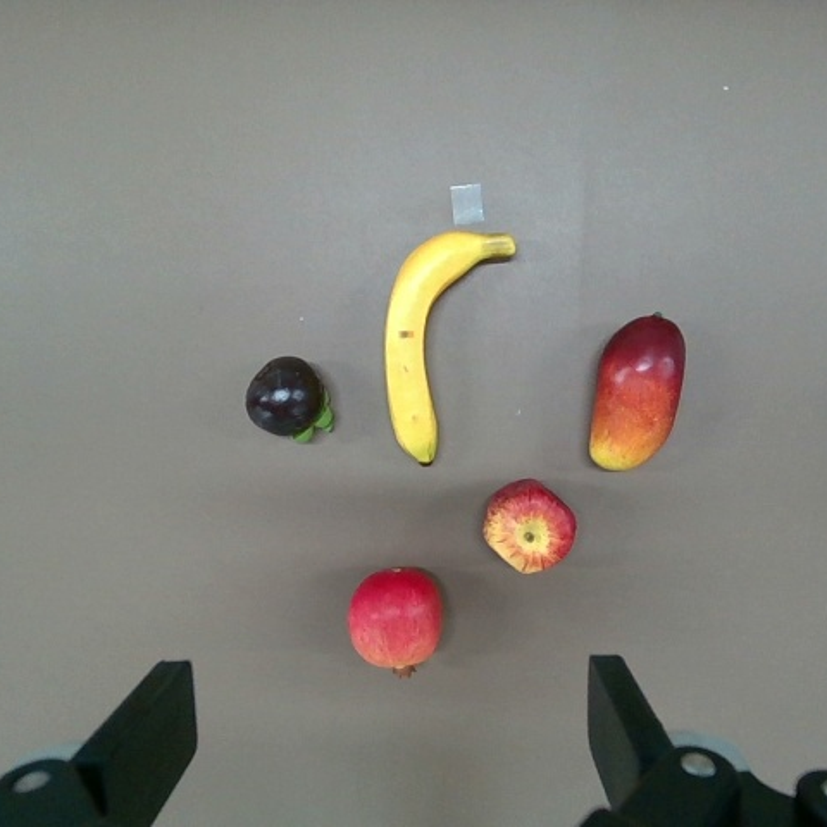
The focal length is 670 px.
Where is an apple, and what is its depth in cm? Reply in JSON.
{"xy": [529, 526], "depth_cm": 50.1}
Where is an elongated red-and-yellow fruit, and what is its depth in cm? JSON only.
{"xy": [641, 371], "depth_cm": 48.3}
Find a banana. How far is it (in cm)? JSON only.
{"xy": [450, 254], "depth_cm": 50.7}
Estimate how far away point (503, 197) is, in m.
0.527
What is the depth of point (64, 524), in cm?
58.6
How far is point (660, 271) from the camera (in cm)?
52.8
